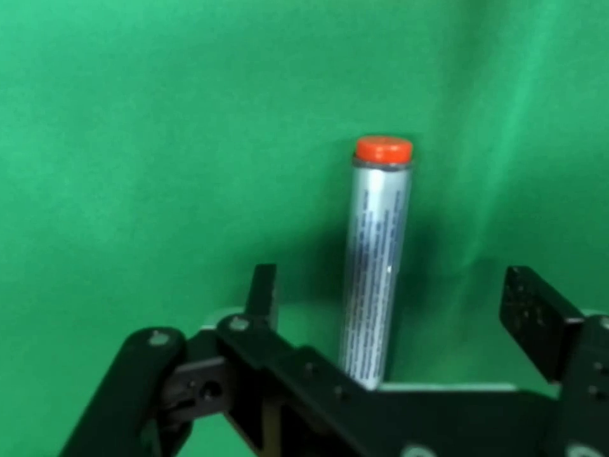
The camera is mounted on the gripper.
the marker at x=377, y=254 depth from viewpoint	147mm
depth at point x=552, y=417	77mm
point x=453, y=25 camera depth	139mm
